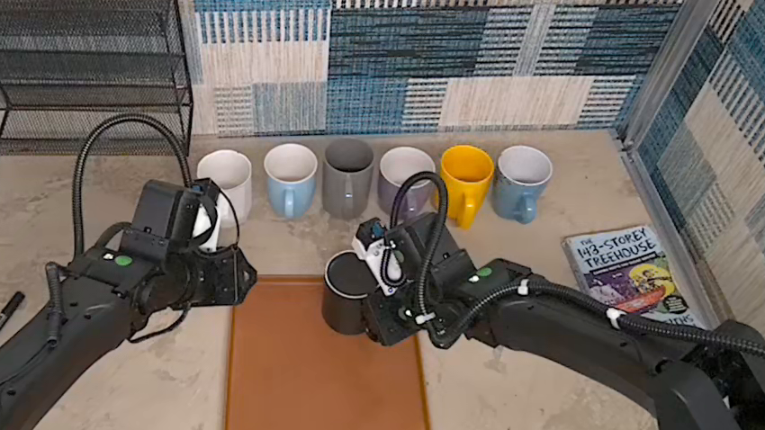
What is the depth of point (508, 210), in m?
1.089
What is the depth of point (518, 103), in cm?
123.5
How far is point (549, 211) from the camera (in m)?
1.121
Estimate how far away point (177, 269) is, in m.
0.710
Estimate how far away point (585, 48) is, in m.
1.144
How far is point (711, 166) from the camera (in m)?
1.055
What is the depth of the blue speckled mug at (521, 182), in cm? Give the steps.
True size ≈ 11.9 cm
Opposite edges: (512, 219), (530, 144)
Size in the image = √((530 − 512)² + (219 − 144)²) = 77 px
Focal length ≈ 680 px
Depth = focal length × true size / size in the image = 680 × 11.9 / 77 = 105.1 cm
